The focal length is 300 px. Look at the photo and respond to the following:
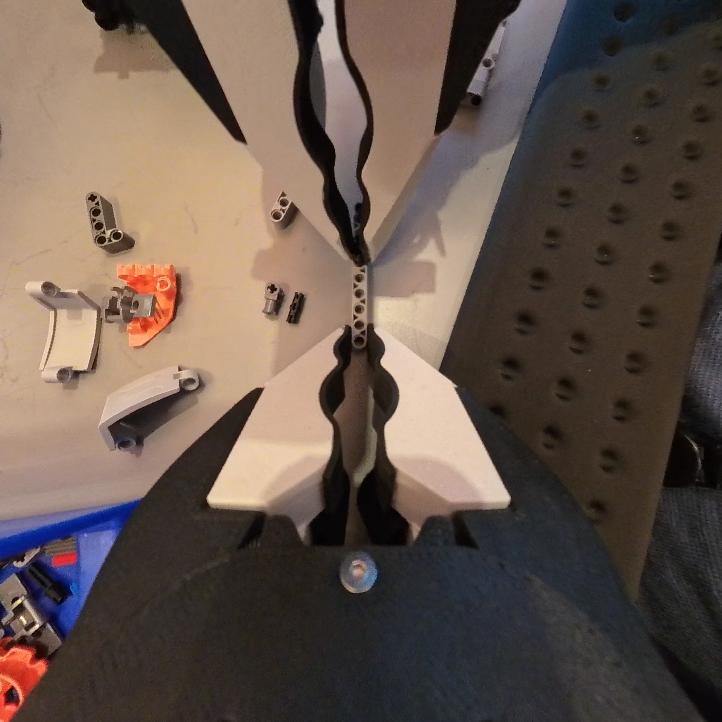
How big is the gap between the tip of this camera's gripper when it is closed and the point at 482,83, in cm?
15.0

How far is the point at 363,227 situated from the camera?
0.392 feet

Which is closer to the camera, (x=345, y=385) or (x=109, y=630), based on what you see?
(x=109, y=630)

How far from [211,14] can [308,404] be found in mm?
97

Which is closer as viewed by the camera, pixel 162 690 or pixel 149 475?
pixel 162 690

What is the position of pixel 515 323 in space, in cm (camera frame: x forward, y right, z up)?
(13.4, 6.8, 1.7)

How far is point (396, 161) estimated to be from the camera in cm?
9.6

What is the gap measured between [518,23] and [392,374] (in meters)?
0.232

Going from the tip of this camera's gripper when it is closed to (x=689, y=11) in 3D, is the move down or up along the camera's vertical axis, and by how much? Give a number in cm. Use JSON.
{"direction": "up", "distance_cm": 16.1}

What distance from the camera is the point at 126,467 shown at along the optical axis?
0.146m

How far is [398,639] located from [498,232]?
0.157 meters

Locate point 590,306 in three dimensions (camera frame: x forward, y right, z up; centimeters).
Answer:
(13.4, 10.1, 2.4)

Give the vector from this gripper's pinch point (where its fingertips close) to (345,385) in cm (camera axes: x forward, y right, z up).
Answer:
(-0.1, -0.8, -2.8)

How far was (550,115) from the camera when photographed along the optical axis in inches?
5.87

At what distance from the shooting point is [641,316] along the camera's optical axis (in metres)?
0.132

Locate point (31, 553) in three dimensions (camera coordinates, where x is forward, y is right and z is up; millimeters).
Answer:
(135, -147, -86)

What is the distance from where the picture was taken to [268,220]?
0.537ft

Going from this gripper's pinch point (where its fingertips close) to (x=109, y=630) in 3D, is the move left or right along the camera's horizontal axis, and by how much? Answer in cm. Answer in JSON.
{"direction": "left", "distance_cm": 3.8}

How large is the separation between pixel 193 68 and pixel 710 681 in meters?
0.333

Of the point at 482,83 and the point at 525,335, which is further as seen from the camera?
the point at 482,83

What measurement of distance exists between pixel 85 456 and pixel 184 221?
5.07 inches

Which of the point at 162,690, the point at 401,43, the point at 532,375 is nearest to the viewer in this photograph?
the point at 162,690

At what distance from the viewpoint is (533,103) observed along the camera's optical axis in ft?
0.528

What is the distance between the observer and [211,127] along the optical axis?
0.563ft

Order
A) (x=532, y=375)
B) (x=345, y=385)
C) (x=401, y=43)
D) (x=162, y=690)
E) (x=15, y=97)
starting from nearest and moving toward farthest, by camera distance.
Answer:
(x=162, y=690) → (x=401, y=43) → (x=532, y=375) → (x=345, y=385) → (x=15, y=97)

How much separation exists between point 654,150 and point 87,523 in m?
0.268

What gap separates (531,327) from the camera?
0.437 ft
